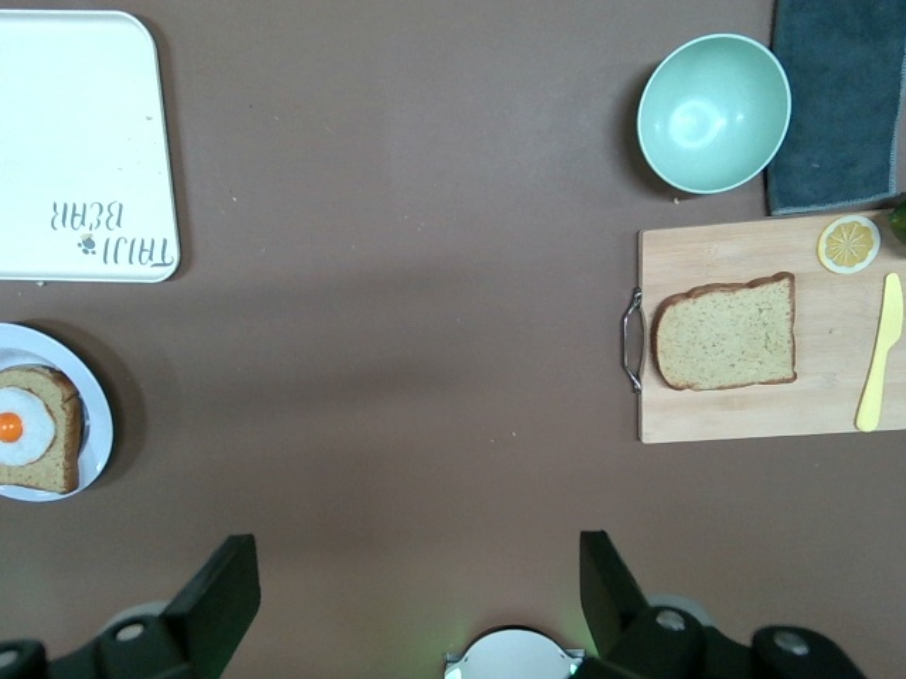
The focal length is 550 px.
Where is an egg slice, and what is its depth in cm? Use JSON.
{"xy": [26, 423], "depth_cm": 61.2}
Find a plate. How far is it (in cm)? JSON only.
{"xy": [23, 345], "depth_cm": 59.9}
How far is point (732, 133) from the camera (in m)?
0.517
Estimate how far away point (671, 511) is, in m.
0.642
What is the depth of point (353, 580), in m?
0.691
